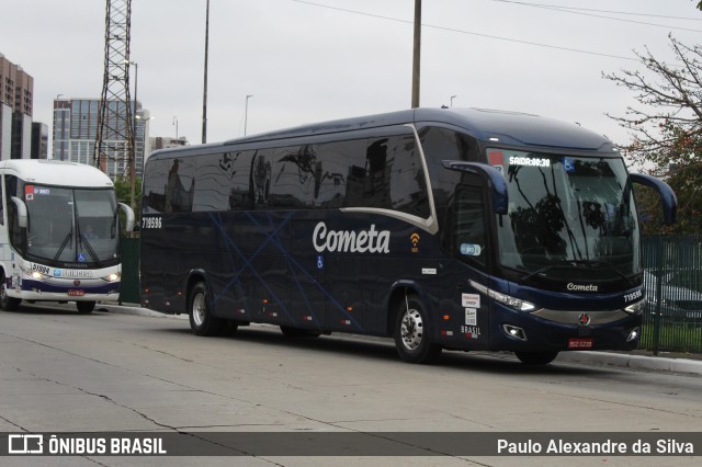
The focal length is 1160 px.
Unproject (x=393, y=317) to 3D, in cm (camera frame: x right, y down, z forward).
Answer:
(65, 128, 1772)

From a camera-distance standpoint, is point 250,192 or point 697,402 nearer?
point 697,402

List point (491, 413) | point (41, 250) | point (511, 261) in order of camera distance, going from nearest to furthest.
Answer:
point (491, 413), point (511, 261), point (41, 250)

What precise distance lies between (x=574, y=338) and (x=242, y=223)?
789 centimetres

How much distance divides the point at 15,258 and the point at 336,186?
1512 centimetres

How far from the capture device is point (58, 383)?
13.9 m

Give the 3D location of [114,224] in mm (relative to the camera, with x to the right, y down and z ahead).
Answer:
(-6565, -259, 32188)

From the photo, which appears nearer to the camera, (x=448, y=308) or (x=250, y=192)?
(x=448, y=308)

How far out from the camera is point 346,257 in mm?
18703

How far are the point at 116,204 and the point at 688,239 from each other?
18.6m

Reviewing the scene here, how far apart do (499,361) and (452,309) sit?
3121 millimetres

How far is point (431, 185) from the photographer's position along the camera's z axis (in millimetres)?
16609

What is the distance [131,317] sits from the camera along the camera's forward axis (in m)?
32.1

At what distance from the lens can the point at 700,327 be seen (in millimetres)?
18156

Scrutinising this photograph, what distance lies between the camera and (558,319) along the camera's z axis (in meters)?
15.7

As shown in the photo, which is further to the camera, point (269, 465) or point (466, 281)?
point (466, 281)

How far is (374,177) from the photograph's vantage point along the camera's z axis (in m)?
18.0

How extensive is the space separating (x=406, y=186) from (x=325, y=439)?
7841 mm

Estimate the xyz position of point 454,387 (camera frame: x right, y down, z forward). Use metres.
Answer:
(1.25, 1.85, 13.94)

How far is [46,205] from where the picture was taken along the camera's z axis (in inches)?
1231

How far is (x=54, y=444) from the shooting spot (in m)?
9.41

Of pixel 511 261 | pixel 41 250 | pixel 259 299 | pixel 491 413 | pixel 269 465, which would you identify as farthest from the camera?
pixel 41 250

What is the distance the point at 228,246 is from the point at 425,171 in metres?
6.43
